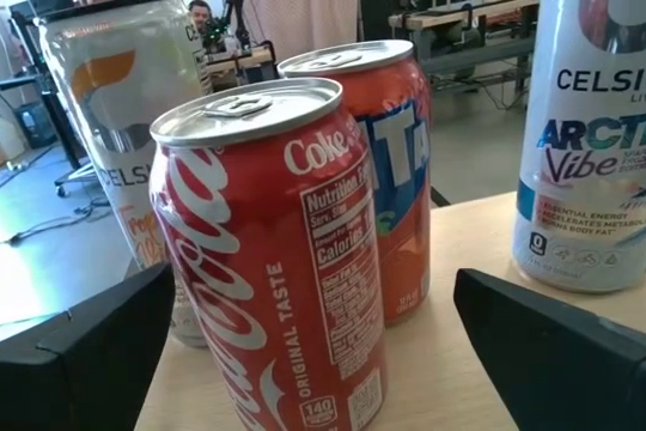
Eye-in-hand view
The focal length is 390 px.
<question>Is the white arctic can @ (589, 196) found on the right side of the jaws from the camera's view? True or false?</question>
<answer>True</answer>
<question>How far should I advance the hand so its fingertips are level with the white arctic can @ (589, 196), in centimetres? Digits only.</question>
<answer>6</answer>
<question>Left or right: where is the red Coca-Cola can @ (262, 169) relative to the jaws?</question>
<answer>left</answer>
